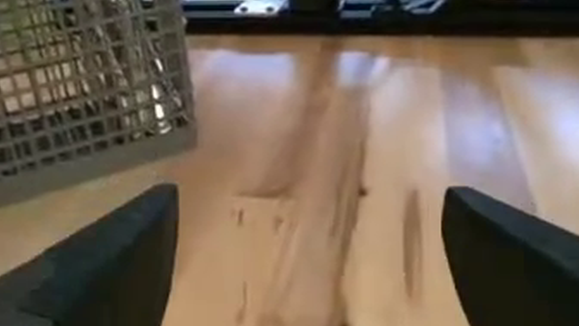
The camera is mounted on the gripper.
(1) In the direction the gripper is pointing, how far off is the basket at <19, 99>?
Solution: approximately 22.9 centimeters
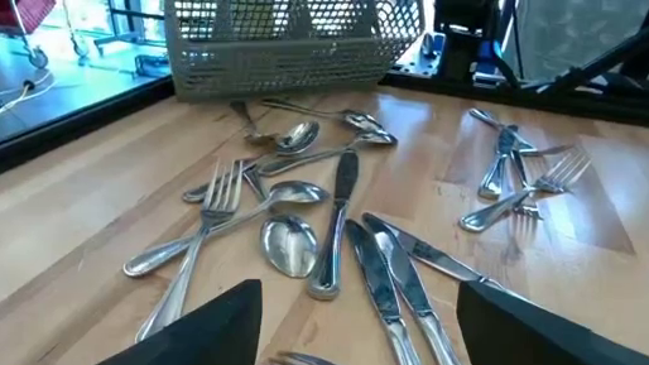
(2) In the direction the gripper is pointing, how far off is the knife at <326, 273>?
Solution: approximately 16.6 centimeters
